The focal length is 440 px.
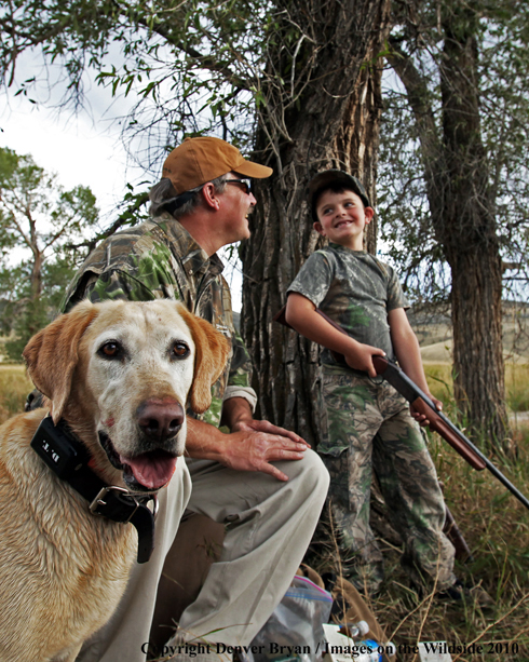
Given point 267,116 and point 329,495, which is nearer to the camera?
point 329,495

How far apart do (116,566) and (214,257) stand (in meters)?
1.77

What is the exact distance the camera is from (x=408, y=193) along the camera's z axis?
246 inches

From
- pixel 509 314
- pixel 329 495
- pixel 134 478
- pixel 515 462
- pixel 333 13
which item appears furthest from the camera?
pixel 509 314

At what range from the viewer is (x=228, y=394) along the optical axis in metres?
2.53

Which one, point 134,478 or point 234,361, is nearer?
point 134,478

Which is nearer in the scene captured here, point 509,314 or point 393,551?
point 393,551

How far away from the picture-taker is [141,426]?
1265 mm

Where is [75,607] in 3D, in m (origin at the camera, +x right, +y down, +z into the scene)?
(-0.58, 0.85, 1.37)

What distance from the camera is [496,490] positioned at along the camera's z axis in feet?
11.9

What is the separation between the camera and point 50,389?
1.46 metres

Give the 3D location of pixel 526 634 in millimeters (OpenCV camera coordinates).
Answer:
(1273, 1475, 2158)

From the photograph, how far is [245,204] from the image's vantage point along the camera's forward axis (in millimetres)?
2711

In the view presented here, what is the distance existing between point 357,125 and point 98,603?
136 inches

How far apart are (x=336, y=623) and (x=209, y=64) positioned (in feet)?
12.2

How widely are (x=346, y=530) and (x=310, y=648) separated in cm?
69

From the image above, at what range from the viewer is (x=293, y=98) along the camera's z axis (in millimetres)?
3367

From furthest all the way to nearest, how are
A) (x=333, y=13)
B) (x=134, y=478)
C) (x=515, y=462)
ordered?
(x=515, y=462) > (x=333, y=13) > (x=134, y=478)

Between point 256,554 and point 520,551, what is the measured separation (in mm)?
1957

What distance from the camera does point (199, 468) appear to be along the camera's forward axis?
2238 mm

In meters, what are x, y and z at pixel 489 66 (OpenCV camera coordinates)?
(2.89, -3.39, 5.69)

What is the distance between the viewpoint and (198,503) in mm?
2150

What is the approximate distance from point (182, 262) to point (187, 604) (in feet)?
5.58
